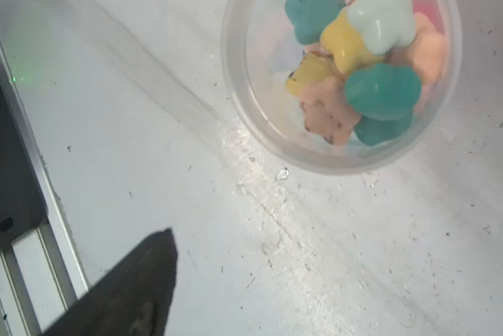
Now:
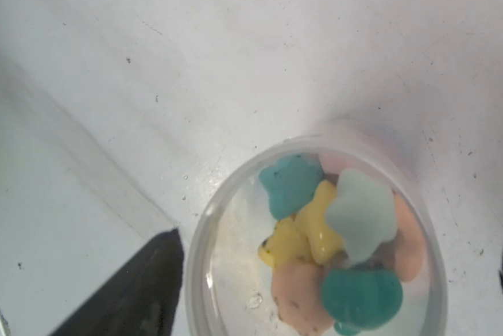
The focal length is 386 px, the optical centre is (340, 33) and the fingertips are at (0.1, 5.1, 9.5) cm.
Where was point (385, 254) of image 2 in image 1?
[402, 57]
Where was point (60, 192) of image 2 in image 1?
[102, 83]
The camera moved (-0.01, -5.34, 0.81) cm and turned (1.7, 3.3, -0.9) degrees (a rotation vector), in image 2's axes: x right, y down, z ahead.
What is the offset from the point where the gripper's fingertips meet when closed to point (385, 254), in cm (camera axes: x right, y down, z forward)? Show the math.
Match in image 1: (402, 57)
Lens distortion: small
With the camera's turn undone = (402, 57) rotated by (-1.7, -3.3, 0.9) degrees = (379, 69)
Shift in y = 69 − 254 = -185 px
Pixels from centre = 69 − 33 = 36 px
Depth = (focal length × move down − pixels from centre × move ahead) / shift = (386 × (-5.34) − 36 × 0.81) / (-185) = (-2061.24 − 29.16) / (-185) = -2090.4 / (-185) = 11.3 cm
Right of the camera ≈ 1.3 cm
Down from the camera ≈ 6.0 cm
Offset = (right, down, depth) − fingertips = (1.3, 6.0, 11.3) − (0.1, 5.1, 9.5) = (1.2, 0.9, 1.8) cm
Between the fingers? maybe
